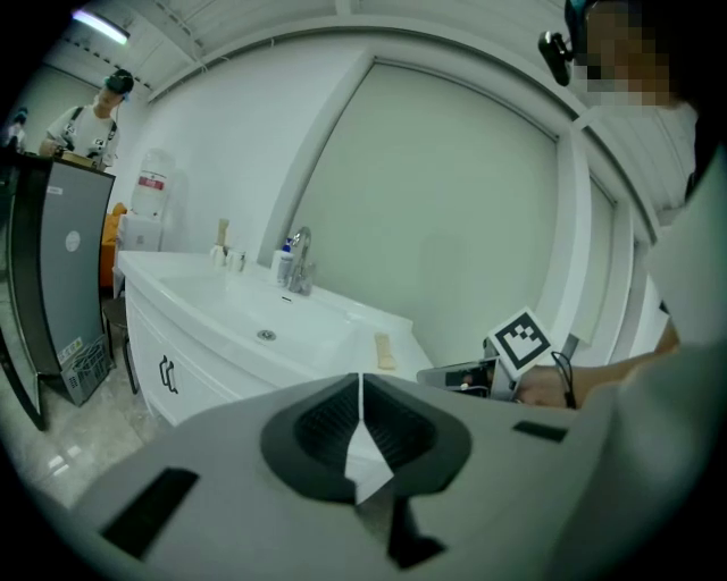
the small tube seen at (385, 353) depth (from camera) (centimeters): 45.5
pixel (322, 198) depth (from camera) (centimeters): 83.4
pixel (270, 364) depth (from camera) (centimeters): 24.3
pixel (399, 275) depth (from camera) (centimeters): 85.4
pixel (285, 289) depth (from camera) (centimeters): 66.0
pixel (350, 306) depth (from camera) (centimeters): 72.7
